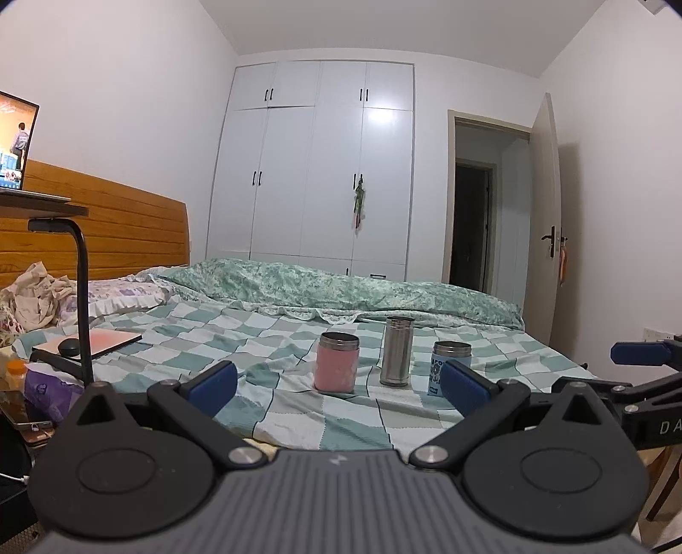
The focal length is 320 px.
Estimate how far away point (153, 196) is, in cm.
174.3
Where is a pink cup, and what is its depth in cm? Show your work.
Pixel: (337, 349)
Opposite edges: (316, 360), (357, 365)
Size in pixels = √((357 - 316)² + (365 - 360)²) = 41 px
Actual size ≈ 7.8 cm
Distance = focal length × actual size / size in pixels = 320 × 7.8 / 41 = 60.9 cm
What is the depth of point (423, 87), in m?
2.373
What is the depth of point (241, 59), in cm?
250.4
